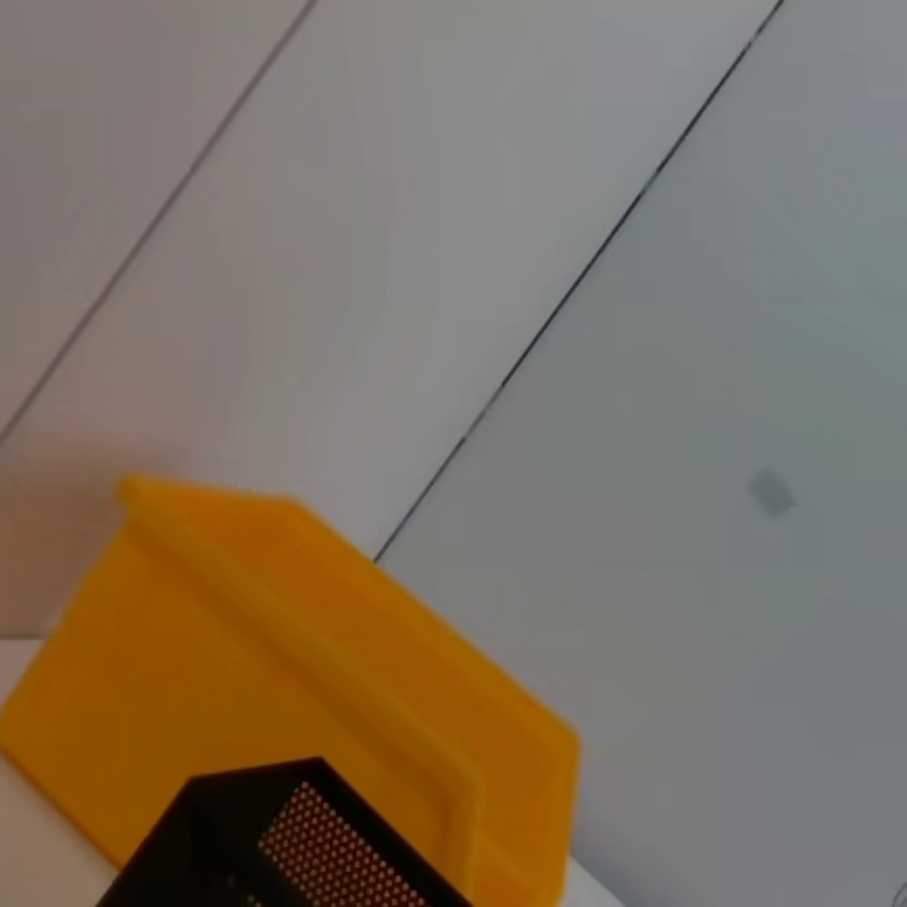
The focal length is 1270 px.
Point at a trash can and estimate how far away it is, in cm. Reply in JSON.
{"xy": [276, 676], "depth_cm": 46.4}
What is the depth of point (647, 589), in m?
0.848
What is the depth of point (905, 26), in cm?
83.2
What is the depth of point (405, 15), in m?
0.539
